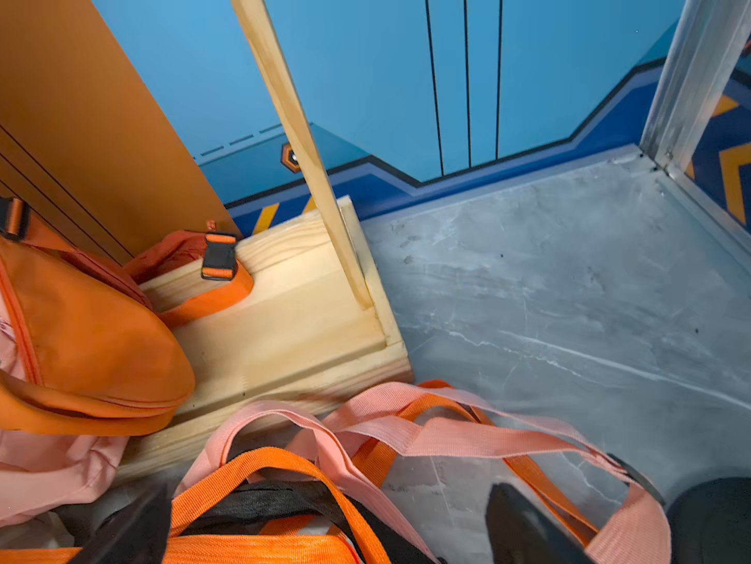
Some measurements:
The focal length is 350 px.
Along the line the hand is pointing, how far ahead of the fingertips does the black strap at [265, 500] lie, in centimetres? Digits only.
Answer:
12.8
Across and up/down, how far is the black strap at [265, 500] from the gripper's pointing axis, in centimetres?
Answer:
left 5.4 and down 17.8
